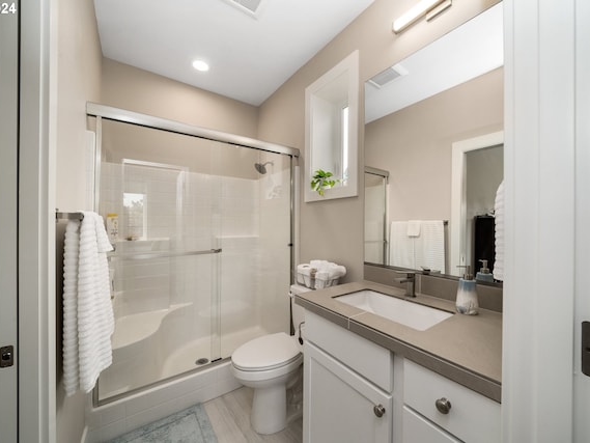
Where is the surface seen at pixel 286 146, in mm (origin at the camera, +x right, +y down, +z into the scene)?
(-67, -649, 2043)

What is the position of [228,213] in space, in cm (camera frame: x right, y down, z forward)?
(-57, -7, 206)

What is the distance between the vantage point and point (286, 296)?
2.11 m

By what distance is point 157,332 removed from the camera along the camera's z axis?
1782 mm

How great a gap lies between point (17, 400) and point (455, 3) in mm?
2140

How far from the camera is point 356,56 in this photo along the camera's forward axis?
151cm

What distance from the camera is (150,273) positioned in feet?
5.99

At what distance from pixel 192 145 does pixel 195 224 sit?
0.62 meters

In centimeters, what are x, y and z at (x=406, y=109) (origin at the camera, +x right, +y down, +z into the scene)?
(61, -61, 126)

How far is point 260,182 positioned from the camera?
2.16m

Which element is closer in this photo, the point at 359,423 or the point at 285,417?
the point at 359,423

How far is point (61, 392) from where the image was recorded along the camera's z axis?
34.2 inches

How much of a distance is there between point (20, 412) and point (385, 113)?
1.86 metres

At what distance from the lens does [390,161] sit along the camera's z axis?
133 cm

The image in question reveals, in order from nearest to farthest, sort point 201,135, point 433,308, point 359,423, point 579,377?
point 579,377 → point 359,423 → point 433,308 → point 201,135

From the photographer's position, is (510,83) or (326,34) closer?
(510,83)

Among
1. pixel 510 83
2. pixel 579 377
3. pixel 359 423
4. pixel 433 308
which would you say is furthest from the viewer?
pixel 433 308

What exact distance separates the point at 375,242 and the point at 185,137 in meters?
1.58

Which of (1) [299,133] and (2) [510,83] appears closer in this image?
(2) [510,83]

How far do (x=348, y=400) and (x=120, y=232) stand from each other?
1744 millimetres

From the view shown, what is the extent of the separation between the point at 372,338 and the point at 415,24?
153 centimetres

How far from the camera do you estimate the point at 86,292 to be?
821 millimetres

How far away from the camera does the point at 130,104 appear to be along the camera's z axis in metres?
2.06
